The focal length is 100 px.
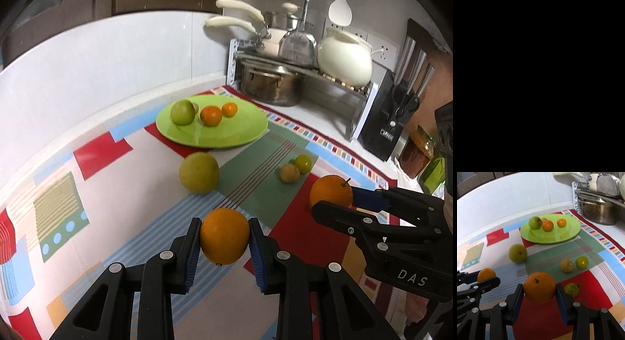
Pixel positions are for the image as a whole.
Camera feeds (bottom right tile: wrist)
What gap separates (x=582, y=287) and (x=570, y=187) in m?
0.473

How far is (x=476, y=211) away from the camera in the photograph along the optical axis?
1.060ft

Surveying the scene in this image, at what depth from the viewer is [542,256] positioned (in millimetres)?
254

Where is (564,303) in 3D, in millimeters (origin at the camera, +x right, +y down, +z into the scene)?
(20, 41, 74)

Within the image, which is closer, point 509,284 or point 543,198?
point 509,284

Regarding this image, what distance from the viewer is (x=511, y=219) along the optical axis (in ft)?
1.311

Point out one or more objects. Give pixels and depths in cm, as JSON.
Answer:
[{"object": "green apple", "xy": [535, 223], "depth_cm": 33.1}, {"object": "green plate", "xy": [569, 236], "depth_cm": 26.9}, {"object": "large yellow-green apple", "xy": [517, 253], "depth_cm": 22.3}, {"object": "small green fruit", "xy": [571, 289], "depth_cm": 15.0}, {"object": "tan fruit", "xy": [566, 265], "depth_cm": 19.2}]

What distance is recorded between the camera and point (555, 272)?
210mm

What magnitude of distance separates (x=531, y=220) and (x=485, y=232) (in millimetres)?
230

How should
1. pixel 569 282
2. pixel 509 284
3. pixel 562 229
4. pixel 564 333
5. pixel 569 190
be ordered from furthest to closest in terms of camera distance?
pixel 569 190 → pixel 562 229 → pixel 509 284 → pixel 569 282 → pixel 564 333

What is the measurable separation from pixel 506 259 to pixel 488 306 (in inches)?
5.73

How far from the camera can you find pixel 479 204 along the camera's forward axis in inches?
12.26

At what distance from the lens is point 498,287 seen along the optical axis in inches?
7.99

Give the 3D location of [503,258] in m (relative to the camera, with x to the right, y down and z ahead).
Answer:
(-0.115, 0.007, 0.277)

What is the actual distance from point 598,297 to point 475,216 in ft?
1.688

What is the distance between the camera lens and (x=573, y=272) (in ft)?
0.656

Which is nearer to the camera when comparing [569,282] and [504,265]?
[569,282]

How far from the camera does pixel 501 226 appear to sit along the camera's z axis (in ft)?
1.308
